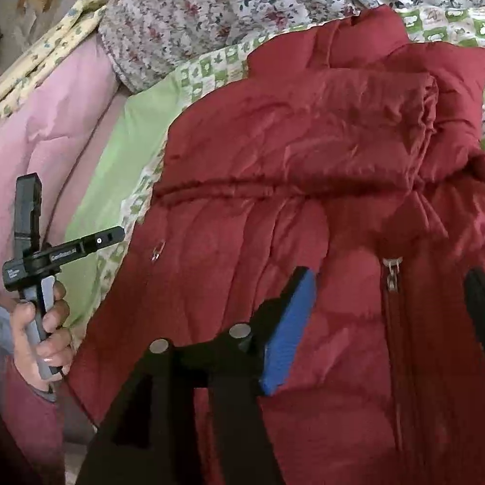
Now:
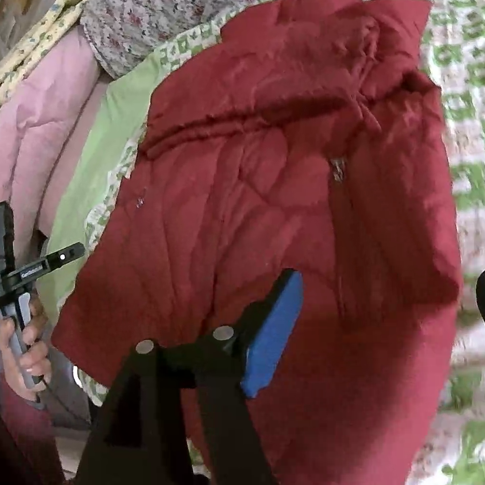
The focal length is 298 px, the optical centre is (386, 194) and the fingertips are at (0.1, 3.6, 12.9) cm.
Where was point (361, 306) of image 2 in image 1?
[423, 456]
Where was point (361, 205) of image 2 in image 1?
[422, 330]
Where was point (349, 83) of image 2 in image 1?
[406, 165]
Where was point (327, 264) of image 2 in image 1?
[381, 394]
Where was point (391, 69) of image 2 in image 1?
[453, 144]
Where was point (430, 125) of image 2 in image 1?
out of view
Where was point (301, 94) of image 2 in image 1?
[346, 172]
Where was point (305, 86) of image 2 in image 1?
[351, 161]
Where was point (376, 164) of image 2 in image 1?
[439, 278]
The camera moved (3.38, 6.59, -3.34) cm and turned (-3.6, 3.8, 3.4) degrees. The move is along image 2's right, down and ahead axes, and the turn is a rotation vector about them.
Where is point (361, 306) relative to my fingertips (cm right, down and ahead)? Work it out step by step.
Same point in image 1: (423, 456)
Lens distortion: too large to triangulate
Estimated depth ≈ 15.8 cm
Right of the camera ≈ -1.4 cm
Down from the camera ≈ 6.3 cm
From the fingertips = (right, down, depth) − fingertips = (-1.4, 6.3, 15.8) − (0.1, 3.6, 12.9) = (-1.5, 2.7, 2.9) cm
Is that point where the fingertips would close? no
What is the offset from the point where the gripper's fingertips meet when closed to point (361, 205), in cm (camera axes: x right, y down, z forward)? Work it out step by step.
Same point in image 1: (422, 330)
Lens distortion: too large to triangulate
Estimated depth ≈ 21.0 cm
Right of the camera = (x − centre x) × depth ÷ focal length = (361 − 386) × 21.0 ÷ 298 = -1.8 cm
Down from the camera = (y − centre y) × depth ÷ focal length = (205 − 194) × 21.0 ÷ 298 = 0.8 cm
From the fingertips = (right, down, depth) − fingertips = (-1.8, 0.8, 21.0) − (0.1, 3.6, 12.9) = (-1.9, -2.8, 8.1) cm
Is that point where the fingertips would close? no
